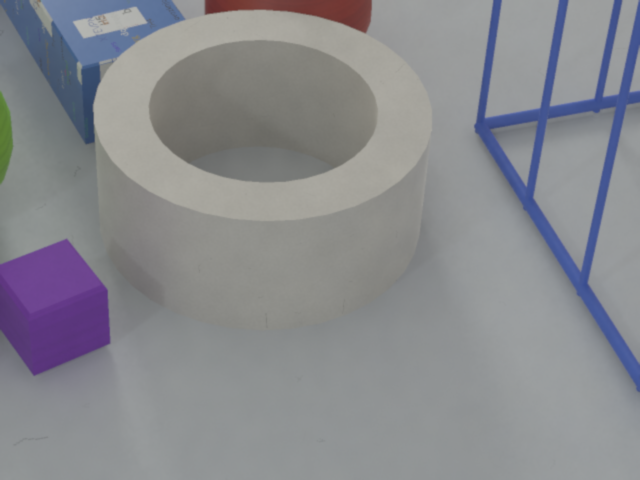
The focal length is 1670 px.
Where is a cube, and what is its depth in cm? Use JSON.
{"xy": [52, 307], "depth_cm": 51.0}
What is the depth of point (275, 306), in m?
0.537
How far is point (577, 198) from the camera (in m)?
0.600
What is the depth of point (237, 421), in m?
0.515
